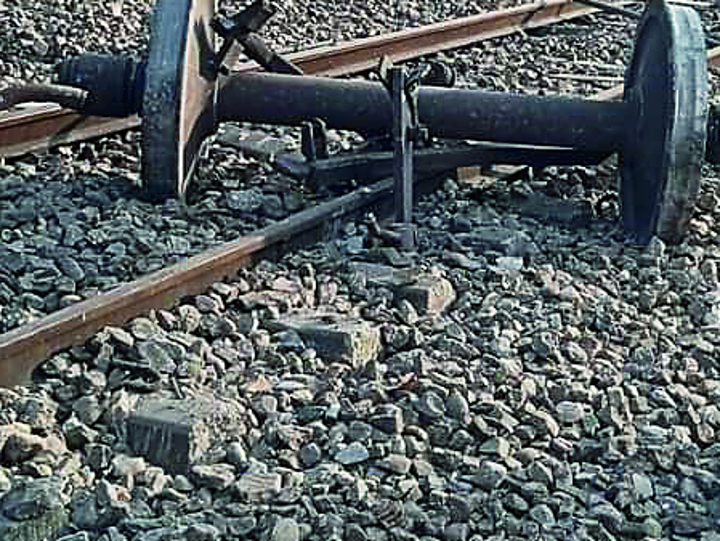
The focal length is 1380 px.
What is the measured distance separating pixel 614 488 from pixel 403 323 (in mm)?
1072

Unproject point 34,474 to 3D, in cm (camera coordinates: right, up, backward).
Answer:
(-72, -44, -321)

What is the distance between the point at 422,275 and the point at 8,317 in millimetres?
1285

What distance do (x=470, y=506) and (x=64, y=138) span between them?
10.5 feet

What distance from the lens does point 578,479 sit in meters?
3.37

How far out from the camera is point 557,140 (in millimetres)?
5257

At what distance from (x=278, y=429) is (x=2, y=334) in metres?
0.85

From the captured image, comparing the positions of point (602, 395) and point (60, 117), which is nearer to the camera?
point (602, 395)

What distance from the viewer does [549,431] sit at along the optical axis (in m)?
3.57

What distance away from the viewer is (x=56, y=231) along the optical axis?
4781mm

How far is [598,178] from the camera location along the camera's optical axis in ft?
19.0

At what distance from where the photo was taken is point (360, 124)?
532 cm

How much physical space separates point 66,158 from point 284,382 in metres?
2.34

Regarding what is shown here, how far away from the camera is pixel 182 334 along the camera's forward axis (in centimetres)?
401

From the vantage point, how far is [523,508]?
3214mm

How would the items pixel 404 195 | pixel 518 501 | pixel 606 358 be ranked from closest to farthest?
pixel 518 501
pixel 606 358
pixel 404 195

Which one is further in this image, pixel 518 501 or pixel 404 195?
pixel 404 195

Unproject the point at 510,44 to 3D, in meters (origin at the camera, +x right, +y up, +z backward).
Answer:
(0.95, 1.42, -8.54)

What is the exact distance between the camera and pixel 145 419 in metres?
3.34

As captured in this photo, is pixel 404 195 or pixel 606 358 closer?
pixel 606 358

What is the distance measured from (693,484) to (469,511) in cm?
59

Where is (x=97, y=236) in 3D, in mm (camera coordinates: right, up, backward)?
(-876, 119, -4742)

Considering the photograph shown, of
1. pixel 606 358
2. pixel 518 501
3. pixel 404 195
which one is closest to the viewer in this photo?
pixel 518 501
